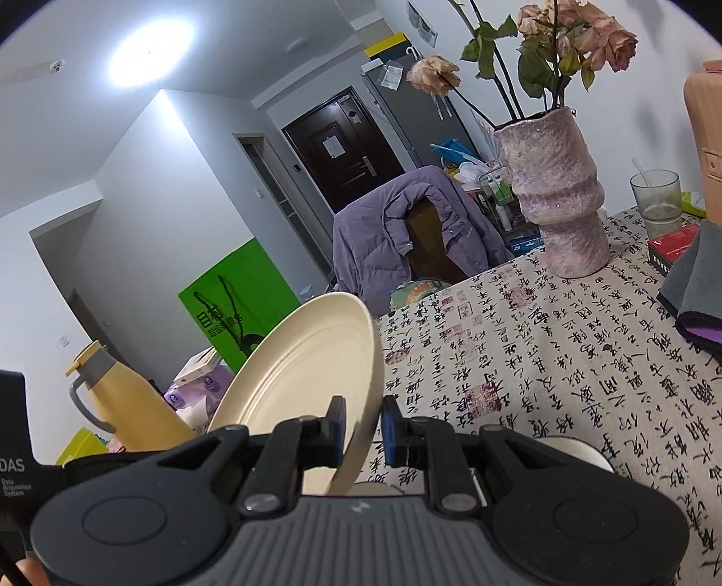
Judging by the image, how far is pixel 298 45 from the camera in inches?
112.15

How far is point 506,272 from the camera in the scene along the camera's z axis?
56.4cm

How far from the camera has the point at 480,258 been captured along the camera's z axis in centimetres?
109.8

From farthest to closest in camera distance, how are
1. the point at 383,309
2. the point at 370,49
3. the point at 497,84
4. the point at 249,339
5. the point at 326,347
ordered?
the point at 370,49
the point at 383,309
the point at 249,339
the point at 497,84
the point at 326,347

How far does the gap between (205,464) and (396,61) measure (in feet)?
10.484

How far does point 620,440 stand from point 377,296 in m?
1.021

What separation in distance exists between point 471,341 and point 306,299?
275.6 cm

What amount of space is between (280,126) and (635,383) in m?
5.182

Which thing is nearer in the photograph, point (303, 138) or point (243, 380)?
point (243, 380)

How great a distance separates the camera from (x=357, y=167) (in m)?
4.443

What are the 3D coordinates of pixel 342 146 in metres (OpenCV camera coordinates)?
(-0.282, -2.562, 4.316)

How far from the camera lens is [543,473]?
0.198ft

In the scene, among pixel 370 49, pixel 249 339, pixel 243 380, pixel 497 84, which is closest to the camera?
pixel 243 380

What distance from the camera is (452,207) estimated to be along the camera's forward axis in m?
1.055

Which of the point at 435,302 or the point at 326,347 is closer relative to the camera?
the point at 326,347

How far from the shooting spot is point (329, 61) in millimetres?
3495

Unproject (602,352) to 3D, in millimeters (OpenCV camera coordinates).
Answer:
(269, 29, 305)

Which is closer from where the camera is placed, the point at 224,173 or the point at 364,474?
the point at 364,474

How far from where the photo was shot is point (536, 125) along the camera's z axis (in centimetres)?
32.7

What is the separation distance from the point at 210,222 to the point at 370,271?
2187mm

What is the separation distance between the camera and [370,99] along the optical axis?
3.889 metres

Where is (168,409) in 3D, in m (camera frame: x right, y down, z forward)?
(-0.408, 0.176, 0.612)

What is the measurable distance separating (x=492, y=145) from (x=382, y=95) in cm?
121.1
